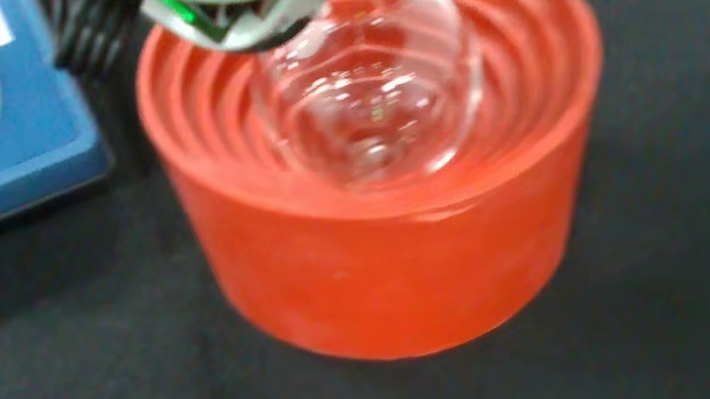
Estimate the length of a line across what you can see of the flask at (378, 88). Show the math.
Actual span ≈ 4.5 cm
Edges: (303, 163), (459, 10)
Span in pixels = sqrt((459 - 303)^2 + (163 - 10)^2) = 219 px
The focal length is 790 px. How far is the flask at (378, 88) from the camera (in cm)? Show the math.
Depth = focal length * actual span / span in pixels = 790 * 4.5 / 219 = 16.2 cm
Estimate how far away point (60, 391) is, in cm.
17.8
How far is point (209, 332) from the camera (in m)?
0.185
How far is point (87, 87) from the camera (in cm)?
23.9
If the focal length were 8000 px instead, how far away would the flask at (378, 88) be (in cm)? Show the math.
Depth = focal length * actual span / span in pixels = 8000 * 4.5 / 219 = 164.4 cm
